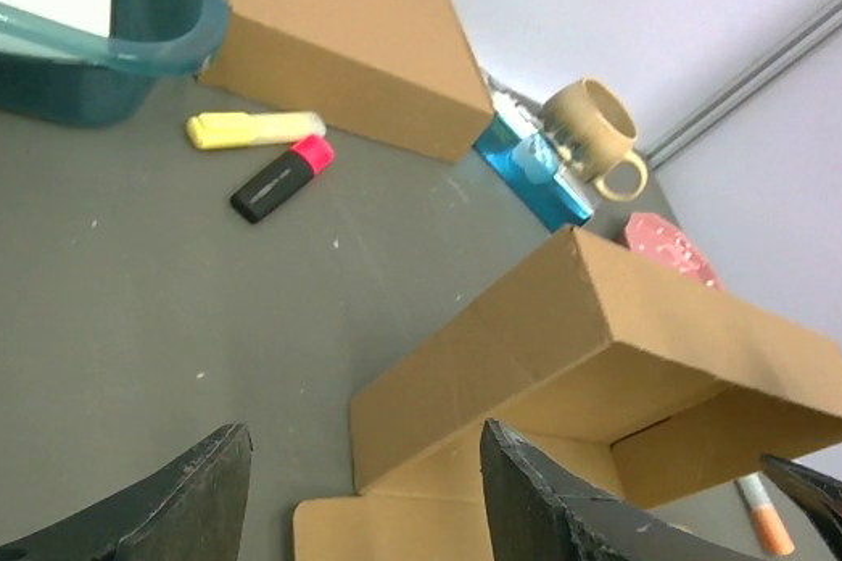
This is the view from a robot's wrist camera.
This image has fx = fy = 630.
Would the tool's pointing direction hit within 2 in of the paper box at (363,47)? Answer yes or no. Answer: no
